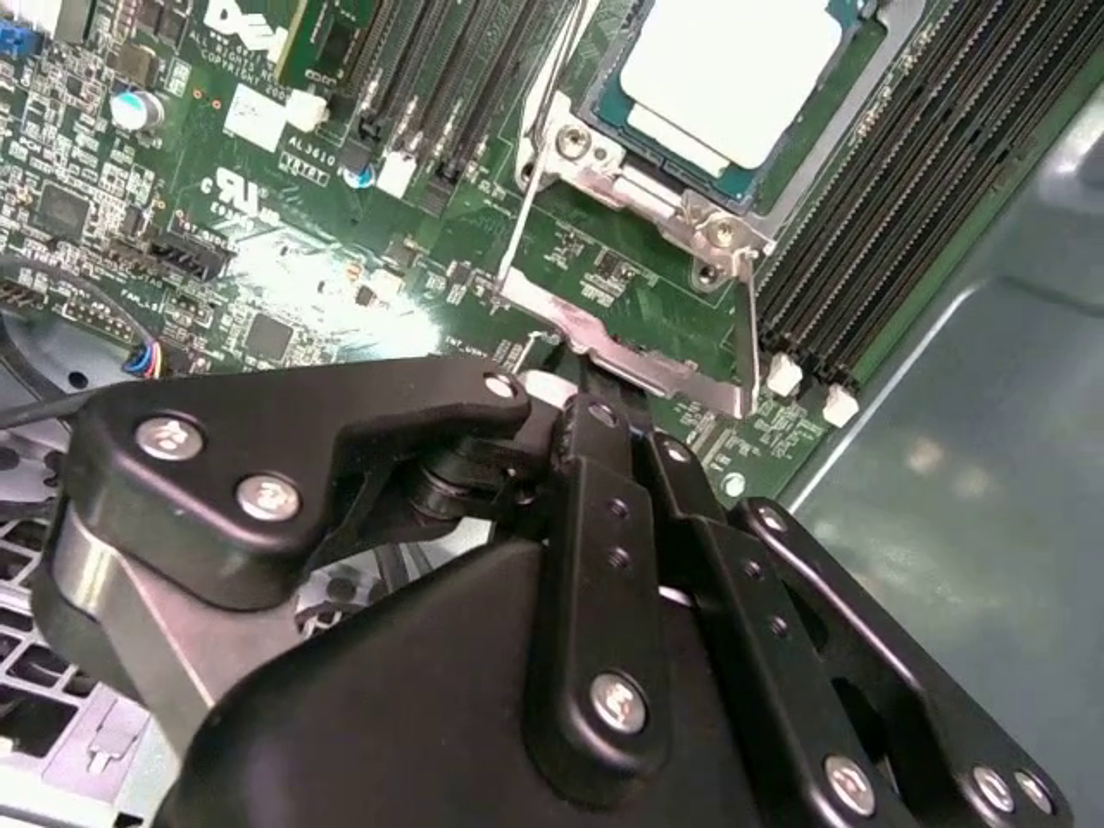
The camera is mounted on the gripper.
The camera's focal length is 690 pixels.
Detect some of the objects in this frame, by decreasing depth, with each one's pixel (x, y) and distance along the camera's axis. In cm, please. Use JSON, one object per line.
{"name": "black ram slot", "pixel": [789, 273], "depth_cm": 19.0}
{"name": "black ram slot", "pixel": [939, 181], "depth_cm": 18.1}
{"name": "black ram slot", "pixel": [927, 144], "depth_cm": 17.6}
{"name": "black ram slot", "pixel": [1046, 88], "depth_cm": 17.4}
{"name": "green motherboard", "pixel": [209, 164], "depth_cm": 17.3}
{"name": "black ram slot", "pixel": [432, 118], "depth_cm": 16.8}
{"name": "black ram slot", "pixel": [508, 64], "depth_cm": 16.6}
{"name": "black ram slot", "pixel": [411, 62], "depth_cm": 16.3}
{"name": "black ram slot", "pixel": [395, 25], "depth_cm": 15.9}
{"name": "silver capacitor", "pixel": [130, 109], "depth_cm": 15.9}

